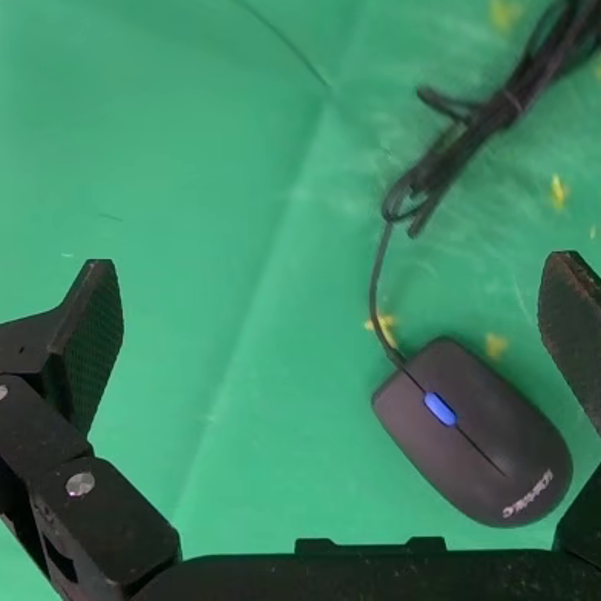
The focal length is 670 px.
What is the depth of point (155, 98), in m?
0.280
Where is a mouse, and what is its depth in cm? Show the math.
Pixel: (483, 443)
Edge pixels: (404, 366), (549, 511)
Size in the image = sqrt((549 - 404)^2 + (511 - 366)^2) = 205 px
Physical size: about 9.5 cm
Distance from the camera = focal length * physical size / size in the image = 670 * 9.5 / 205 = 31.0 cm
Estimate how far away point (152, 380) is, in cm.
31.3
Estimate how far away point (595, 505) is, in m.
0.076
